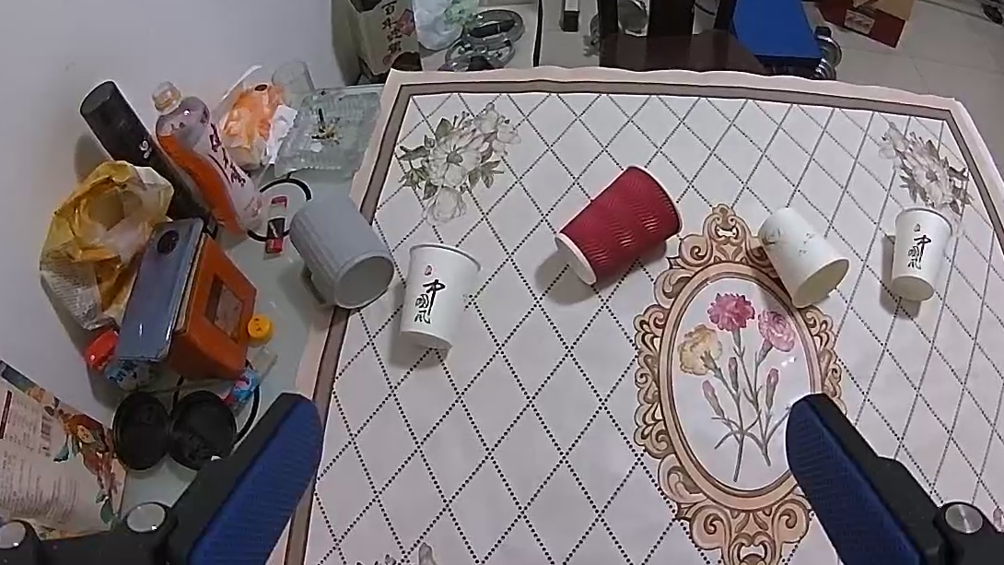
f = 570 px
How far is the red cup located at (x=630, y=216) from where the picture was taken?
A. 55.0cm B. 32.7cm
A.
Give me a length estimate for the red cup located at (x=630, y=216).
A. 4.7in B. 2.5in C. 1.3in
A.
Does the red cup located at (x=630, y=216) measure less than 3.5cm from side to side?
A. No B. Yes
A.
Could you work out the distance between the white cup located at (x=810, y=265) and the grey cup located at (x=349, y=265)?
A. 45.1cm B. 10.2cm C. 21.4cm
A.
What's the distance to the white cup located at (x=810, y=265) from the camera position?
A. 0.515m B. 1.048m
A.
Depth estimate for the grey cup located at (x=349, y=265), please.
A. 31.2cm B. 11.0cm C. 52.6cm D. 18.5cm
C.
